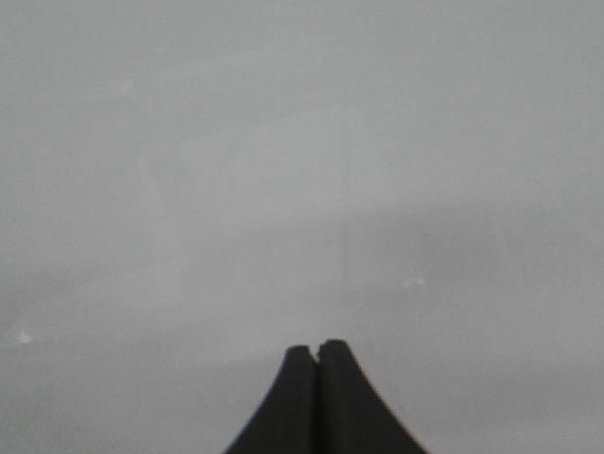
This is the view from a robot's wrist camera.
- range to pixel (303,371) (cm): 10.0
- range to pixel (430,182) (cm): 21.4
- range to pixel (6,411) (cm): 30.2
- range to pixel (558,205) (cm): 21.5
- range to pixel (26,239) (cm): 24.2
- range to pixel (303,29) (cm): 19.6
